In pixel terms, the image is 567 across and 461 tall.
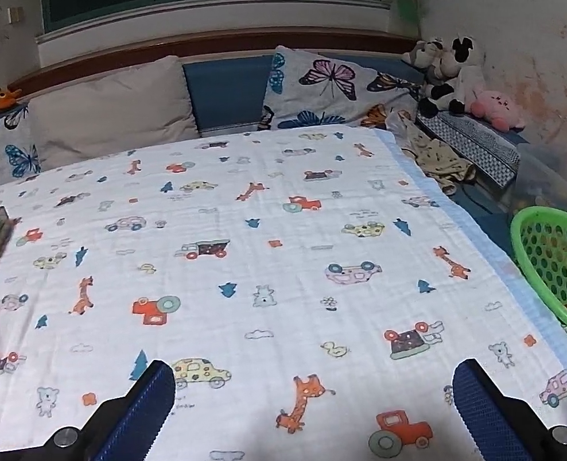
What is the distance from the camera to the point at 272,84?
1.22m

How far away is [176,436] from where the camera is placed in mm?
200

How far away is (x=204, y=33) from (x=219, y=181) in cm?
155.2

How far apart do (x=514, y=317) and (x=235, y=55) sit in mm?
1428

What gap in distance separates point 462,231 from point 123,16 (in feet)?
6.56

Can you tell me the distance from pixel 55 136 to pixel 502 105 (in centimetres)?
158.3

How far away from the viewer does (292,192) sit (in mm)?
450

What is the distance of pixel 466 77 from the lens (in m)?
1.15

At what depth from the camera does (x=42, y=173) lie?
561mm

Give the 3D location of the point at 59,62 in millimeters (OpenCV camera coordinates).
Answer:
(-1243, -955, 1507)

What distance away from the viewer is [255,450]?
19.3 cm

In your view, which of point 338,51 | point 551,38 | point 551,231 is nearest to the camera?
point 551,231

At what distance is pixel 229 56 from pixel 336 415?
146.0 centimetres

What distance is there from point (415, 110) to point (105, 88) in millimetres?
1161

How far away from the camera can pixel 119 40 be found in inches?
63.16

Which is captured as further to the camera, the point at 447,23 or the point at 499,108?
the point at 447,23

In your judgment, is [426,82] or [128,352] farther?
[426,82]

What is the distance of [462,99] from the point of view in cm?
116.3

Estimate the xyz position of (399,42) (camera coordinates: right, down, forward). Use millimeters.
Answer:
(560, -971, 1546)

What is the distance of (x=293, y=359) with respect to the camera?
0.25m

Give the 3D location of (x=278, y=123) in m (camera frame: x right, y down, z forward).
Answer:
(-0.021, -0.382, 1.227)

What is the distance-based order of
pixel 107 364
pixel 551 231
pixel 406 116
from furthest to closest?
pixel 406 116 → pixel 551 231 → pixel 107 364
